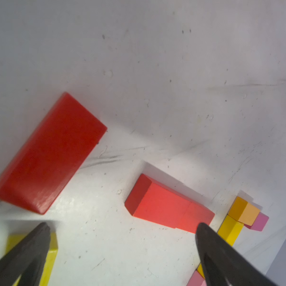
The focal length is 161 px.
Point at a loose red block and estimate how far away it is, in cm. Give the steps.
Position in the image: (51, 153)
Endpoints: (14, 204), (86, 109)
Span in pixels = sqrt((86 - 14)^2 + (204 - 109)^2) = 119 px
Physical span ≈ 6.0 cm
Distance from the camera = focal length * physical span / span in pixels = 161 * 6.0 / 119 = 8.1 cm
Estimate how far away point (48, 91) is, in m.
0.089
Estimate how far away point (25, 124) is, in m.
0.088
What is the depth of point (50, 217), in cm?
11.0
